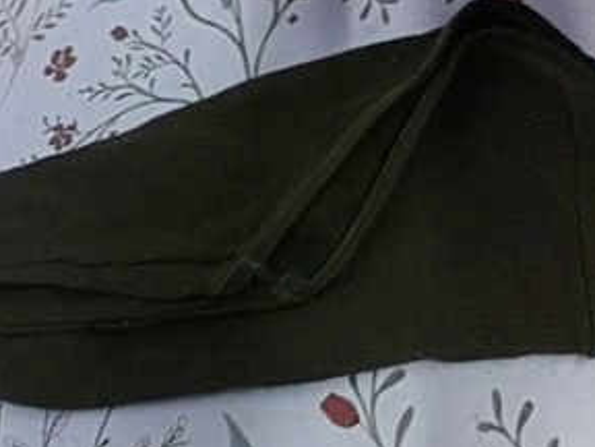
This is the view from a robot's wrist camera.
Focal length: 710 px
In this photo, of the surface at [108, 276] and the surface at [176, 63], the one closer to the camera is the surface at [108, 276].
Along the camera's viewing axis, the surface at [531, 110] is 7.1 in out.
Relative to the camera, the surface at [15, 346] sits at a depth of 8.2 in.
The surface at [531, 110] and the surface at [176, 63] are 5.1 in apart.
